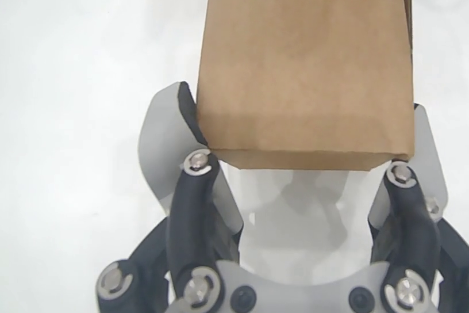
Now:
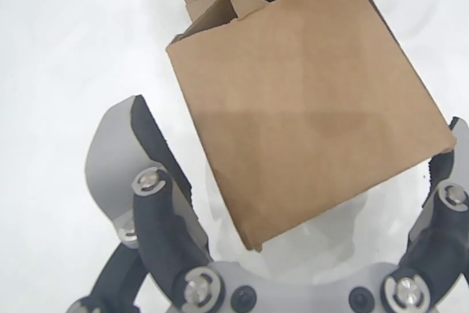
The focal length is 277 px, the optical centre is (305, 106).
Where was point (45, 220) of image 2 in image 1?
[24, 256]
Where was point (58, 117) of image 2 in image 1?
[40, 147]
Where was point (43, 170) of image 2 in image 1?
[24, 203]
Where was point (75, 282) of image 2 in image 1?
out of view
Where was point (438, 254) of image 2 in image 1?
on the gripper
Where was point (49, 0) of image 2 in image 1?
[36, 21]
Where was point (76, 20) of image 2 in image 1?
[62, 44]
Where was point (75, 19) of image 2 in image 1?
[61, 43]
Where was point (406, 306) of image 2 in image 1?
on the gripper
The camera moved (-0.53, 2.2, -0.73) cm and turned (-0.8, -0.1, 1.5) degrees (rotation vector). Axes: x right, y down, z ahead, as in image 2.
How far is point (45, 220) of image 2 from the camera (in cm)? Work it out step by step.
In image 1: (24, 256)
Lens distortion: too large to triangulate
Estimated depth: about 16.2 cm
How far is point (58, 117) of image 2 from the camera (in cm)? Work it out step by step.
In image 1: (40, 147)
Lens distortion: too large to triangulate
Estimated depth: about 18.1 cm
